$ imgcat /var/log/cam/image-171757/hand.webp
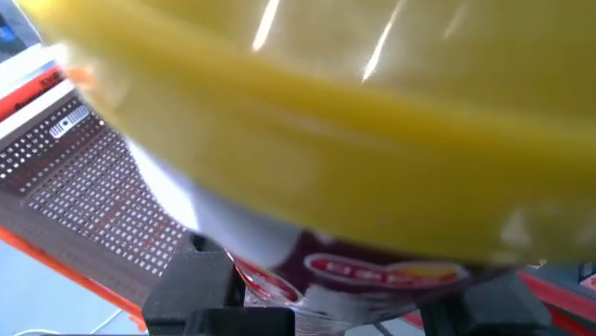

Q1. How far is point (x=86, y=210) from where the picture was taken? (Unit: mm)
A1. 469

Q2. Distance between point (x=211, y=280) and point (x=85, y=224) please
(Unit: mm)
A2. 482

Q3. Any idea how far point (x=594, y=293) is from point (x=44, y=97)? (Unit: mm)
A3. 1100

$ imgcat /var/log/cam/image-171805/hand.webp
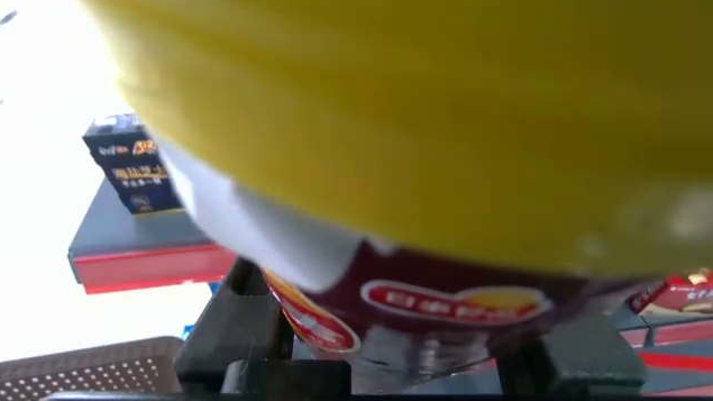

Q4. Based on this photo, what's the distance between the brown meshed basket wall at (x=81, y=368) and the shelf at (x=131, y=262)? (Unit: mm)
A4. 103

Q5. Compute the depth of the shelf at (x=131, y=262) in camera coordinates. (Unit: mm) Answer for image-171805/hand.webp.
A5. 362

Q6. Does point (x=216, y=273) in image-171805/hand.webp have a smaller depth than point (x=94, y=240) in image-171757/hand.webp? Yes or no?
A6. Yes

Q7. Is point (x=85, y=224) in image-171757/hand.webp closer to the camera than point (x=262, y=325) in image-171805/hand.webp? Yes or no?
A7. No

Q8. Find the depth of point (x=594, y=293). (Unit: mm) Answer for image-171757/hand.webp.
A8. 641

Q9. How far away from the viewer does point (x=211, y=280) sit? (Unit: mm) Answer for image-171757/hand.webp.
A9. 75

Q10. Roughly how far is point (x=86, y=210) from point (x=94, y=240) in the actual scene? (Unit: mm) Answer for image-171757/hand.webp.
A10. 56

